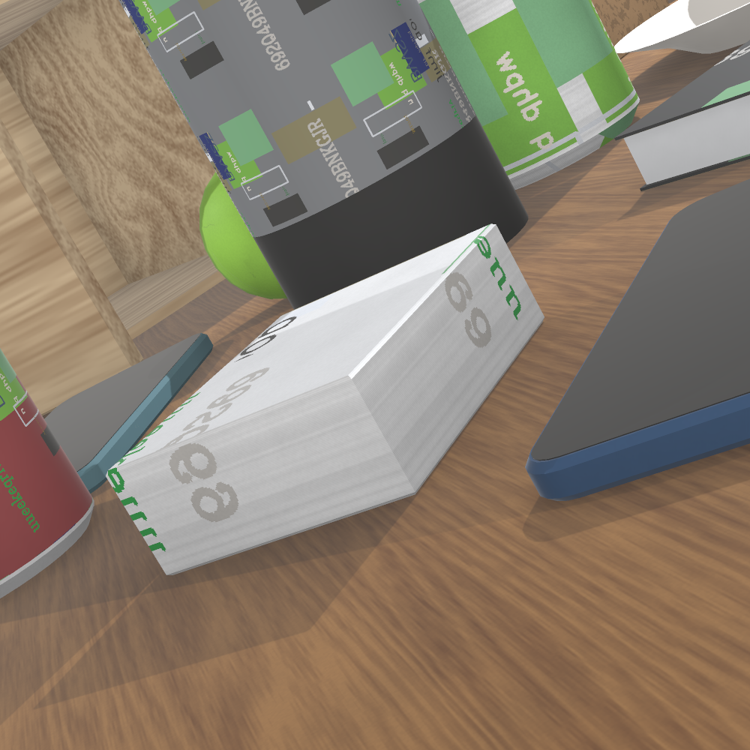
The picture puts the point at (427, 648) at a depth of 229 millimetres.
The box @ (331, 406) appears at a camera distance of 298 millimetres.
The point at (218, 25) is farther from the camera than the point at (361, 319) by 122 millimetres.
The distance from the camera to the point at (543, 77) exceeds that to the point at (601, 673) by 362 millimetres.
The camera sees the point at (264, 485) at a depth of 314 millimetres.
The point at (272, 463) appears at a camera distance of 310 millimetres.
